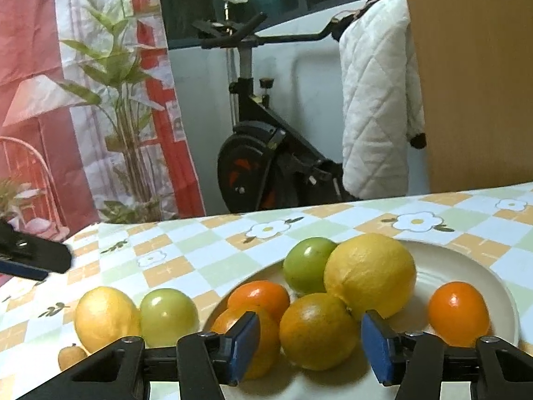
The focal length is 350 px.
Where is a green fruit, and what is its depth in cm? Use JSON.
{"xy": [308, 263], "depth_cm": 24.4}
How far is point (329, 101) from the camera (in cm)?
134.7
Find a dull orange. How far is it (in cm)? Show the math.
Location: (317, 330)
Edge pixels: (284, 356), (349, 310)
Apparent size = sqrt((349 - 284)^2 + (356 - 310)^2) = 80 px
Physical size: about 4.3 cm
Distance from the camera = focal length * physical size / apparent size = 350 * 4.3 / 80 = 18.8 cm
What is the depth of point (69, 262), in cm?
17.4
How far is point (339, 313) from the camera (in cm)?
18.1
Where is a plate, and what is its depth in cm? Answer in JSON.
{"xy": [475, 270], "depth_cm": 21.7}
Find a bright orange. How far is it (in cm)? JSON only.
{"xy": [459, 314], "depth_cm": 17.4}
